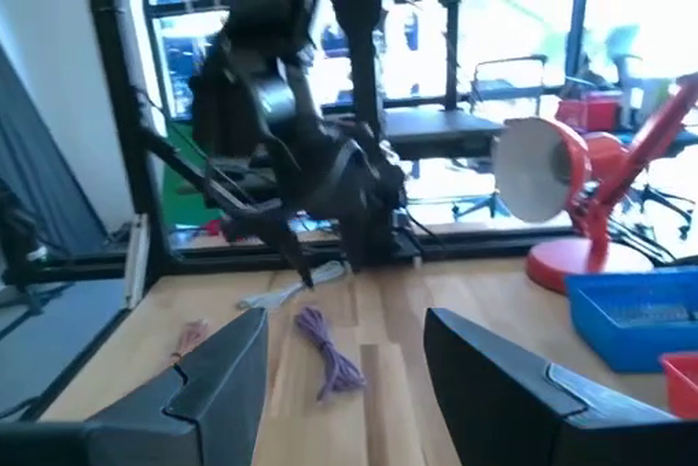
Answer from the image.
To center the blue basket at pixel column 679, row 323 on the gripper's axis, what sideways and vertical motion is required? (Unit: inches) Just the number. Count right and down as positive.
[12.8, 5.9]
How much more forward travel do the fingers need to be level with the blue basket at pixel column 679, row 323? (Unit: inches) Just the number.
10.1
